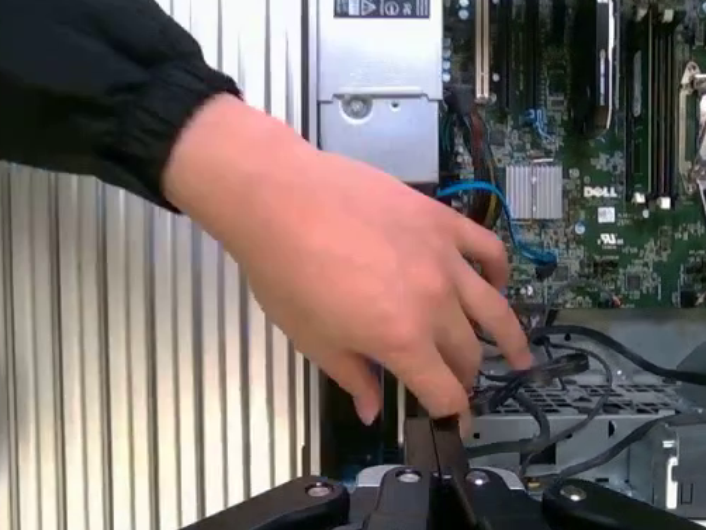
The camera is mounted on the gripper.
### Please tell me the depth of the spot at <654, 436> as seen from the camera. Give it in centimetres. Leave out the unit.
31.8

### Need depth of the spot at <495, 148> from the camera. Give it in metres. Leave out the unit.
0.434

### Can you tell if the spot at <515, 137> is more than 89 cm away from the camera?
Nope

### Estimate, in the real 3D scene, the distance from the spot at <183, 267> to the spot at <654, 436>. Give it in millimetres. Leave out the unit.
367

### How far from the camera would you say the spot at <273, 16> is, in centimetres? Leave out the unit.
46.4

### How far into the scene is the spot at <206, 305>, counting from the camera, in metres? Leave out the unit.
0.471

